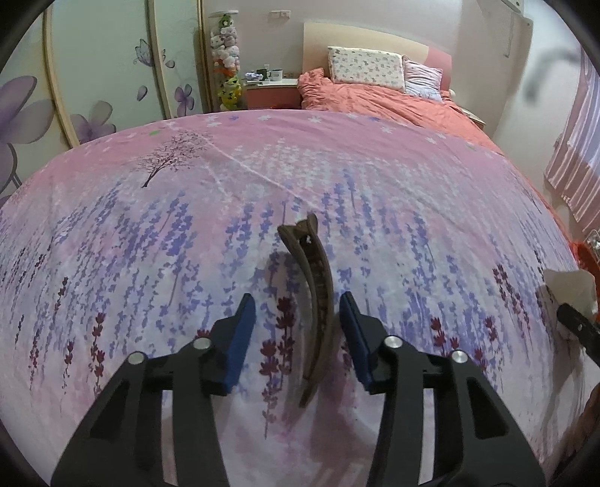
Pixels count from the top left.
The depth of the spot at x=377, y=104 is 119.9 cm.
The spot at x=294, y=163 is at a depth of 22.1 cm.
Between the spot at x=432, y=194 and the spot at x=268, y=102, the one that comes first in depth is the spot at x=432, y=194.
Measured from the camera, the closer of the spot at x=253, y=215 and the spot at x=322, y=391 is the spot at x=322, y=391.
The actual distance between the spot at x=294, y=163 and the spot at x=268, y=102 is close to 173.1 cm.
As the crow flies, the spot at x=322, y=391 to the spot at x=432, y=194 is 20.4 cm.
